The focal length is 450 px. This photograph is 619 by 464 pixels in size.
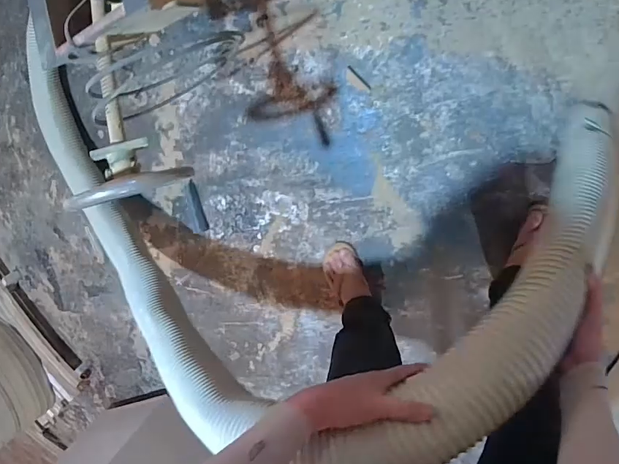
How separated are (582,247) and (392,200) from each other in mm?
606

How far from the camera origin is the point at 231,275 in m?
1.399

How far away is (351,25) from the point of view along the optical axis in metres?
1.020

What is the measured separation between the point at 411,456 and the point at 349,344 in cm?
65.4

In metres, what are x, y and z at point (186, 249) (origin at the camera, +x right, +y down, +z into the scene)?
(-0.396, 0.055, 1.412)

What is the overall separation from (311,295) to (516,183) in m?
0.677

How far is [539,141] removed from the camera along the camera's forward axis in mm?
969

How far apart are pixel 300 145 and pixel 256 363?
781 mm

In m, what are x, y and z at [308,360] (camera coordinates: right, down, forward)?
(-0.007, 0.422, 1.444)

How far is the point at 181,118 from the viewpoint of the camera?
49.97 inches

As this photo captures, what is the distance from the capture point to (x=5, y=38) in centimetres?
141.7

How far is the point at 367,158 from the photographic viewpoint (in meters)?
1.124

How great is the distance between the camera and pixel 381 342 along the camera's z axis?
108.1cm

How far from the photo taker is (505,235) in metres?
1.078

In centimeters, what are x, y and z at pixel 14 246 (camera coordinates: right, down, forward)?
(-138.0, 5.8, 177.6)

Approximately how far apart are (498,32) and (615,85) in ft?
1.030

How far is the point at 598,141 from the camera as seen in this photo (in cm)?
73.1
